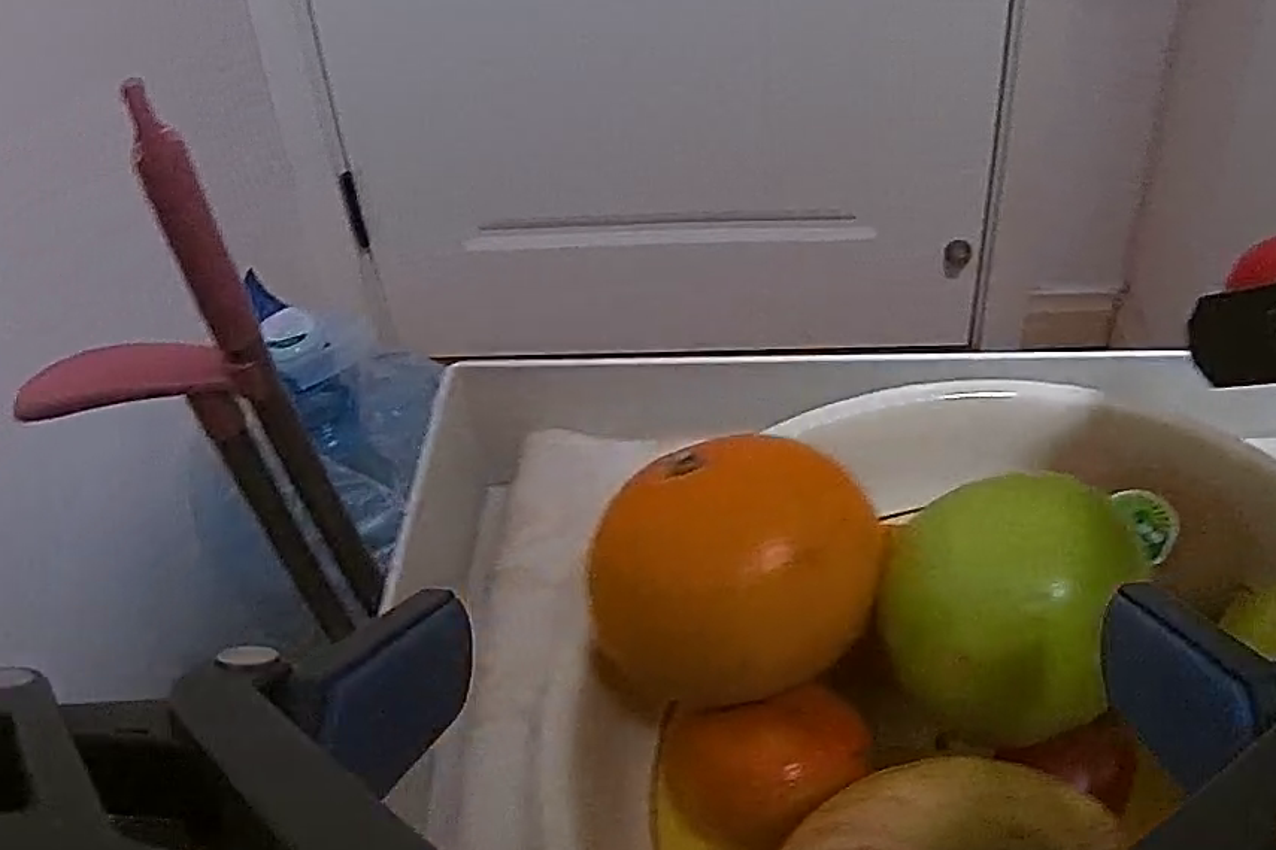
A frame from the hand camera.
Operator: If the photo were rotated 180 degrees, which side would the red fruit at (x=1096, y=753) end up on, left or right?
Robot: left
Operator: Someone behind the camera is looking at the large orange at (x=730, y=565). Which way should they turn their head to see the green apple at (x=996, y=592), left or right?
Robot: right
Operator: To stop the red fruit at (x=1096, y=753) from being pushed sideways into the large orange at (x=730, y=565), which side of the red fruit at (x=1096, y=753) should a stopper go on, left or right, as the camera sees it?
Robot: left
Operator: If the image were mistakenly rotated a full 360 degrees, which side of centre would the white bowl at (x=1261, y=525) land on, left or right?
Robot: right
